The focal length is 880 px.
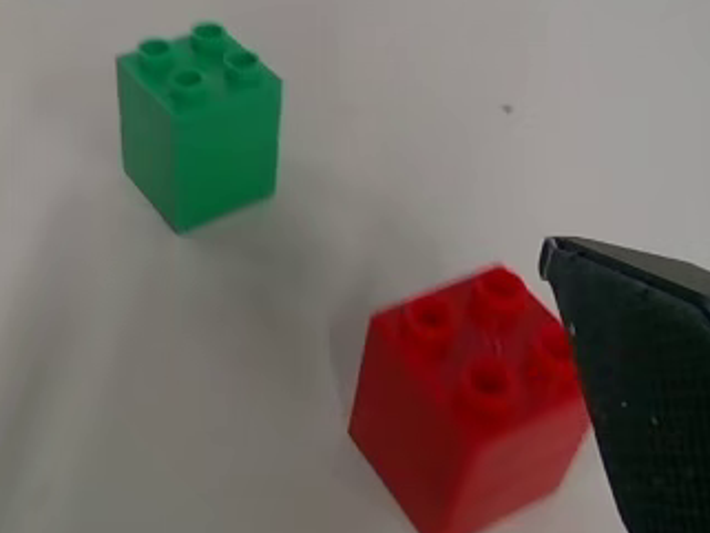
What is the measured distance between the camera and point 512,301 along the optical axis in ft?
0.54

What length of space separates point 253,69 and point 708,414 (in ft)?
0.50

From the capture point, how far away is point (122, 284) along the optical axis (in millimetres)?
209

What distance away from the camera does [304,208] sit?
237 millimetres

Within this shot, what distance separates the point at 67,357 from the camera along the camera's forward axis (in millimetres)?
191

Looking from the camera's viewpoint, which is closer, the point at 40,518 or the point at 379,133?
the point at 40,518

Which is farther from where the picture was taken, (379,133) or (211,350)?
(379,133)

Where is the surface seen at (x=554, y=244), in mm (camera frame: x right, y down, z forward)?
(23, -3, 109)

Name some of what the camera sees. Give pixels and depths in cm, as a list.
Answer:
- red cube [472,399]: 15.0 cm

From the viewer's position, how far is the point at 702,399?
8.0 cm

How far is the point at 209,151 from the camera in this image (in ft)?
0.69

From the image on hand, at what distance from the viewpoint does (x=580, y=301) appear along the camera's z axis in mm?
102

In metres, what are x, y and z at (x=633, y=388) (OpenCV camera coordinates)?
(0.026, 0.011, 0.091)

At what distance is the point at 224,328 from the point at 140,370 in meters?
0.02

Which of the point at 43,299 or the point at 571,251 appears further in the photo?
the point at 43,299

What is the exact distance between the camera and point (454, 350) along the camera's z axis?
161 millimetres

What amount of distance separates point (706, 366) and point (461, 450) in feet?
0.25

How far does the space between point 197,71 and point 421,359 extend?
9.2cm
